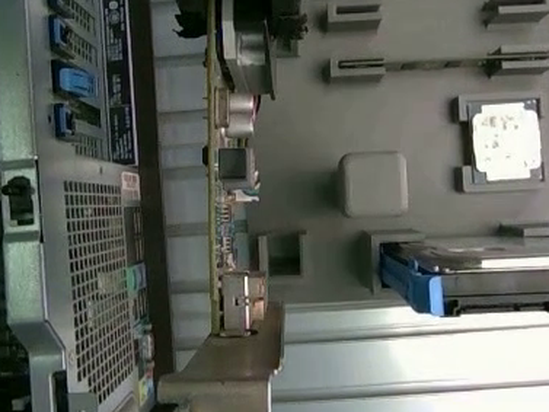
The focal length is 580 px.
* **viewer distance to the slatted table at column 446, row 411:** 15.6 inches
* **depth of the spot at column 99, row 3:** 15.0 inches
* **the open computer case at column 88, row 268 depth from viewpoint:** 11.1 inches
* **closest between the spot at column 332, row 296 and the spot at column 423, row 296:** the spot at column 423, row 296
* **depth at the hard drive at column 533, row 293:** 9.4 inches
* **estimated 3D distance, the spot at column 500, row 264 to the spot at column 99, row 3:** 11.8 inches
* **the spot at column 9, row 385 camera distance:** 15.1 inches
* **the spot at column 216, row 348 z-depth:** 5.5 inches
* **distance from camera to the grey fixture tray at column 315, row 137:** 15.5 inches
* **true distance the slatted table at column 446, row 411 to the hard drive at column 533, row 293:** 7.5 inches
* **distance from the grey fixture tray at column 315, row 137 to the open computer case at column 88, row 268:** 7.1 inches
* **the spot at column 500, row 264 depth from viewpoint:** 9.6 inches
